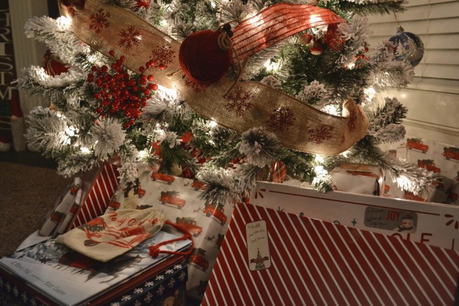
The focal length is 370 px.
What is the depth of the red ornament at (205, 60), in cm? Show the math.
Opposite edges: (205, 30), (205, 85)
True size ≈ 11.0 cm
Size in the image = 85 - 30 = 55 px
Distance = focal length × true size / size in the image = 370 × 11.0 / 55 = 74.0 cm
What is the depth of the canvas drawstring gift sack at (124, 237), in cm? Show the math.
Opposite edges: (55, 240), (185, 229)
True size ≈ 33.9 cm
Size in the image = √((185 - 55)² + (240 - 229)²) = 130 px
Distance = focal length × true size / size in the image = 370 × 33.9 / 130 = 96.5 cm
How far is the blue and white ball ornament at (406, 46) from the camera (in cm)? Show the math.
Opposite edges: (389, 38), (423, 56)
True size ≈ 11.5 cm
Size in the image = √((423 - 389)² + (56 - 38)²) = 38 px
Distance = focal length × true size / size in the image = 370 × 11.5 / 38 = 112.0 cm
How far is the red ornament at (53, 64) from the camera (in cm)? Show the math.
Opposite edges: (45, 51), (67, 71)
True size ≈ 10.0 cm
Size in the image = √((67 - 45)² + (71 - 51)²) = 30 px
Distance = focal length × true size / size in the image = 370 × 10.0 / 30 = 123.3 cm
